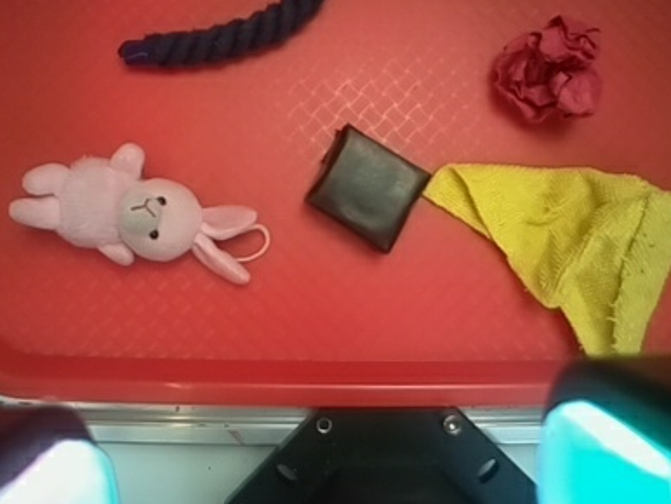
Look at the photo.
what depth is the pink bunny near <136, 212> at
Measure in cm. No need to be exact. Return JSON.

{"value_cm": 23}

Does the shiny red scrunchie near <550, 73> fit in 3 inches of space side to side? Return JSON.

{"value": true}

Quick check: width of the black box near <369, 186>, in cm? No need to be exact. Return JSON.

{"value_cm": 4}

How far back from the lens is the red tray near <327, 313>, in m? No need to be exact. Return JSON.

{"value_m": 0.26}

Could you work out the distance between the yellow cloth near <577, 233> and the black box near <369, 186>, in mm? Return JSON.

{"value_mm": 99}

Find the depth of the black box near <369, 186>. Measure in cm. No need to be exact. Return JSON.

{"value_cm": 24}

